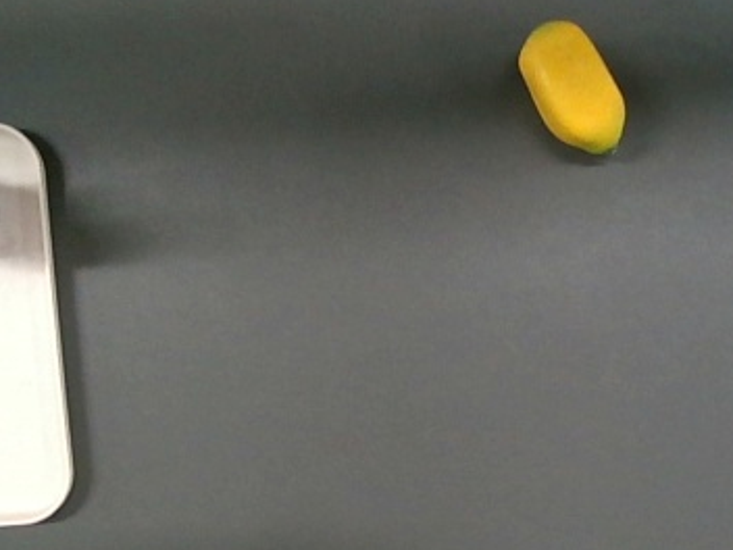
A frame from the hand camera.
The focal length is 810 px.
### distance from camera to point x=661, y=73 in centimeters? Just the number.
51.7

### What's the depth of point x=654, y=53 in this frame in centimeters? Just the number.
51.9

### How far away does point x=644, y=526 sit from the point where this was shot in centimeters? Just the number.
50.1

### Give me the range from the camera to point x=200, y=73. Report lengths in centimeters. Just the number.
55.4

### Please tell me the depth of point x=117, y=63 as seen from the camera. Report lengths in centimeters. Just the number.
56.2

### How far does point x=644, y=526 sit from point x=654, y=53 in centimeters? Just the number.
30.9

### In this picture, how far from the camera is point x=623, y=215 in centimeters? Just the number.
51.5

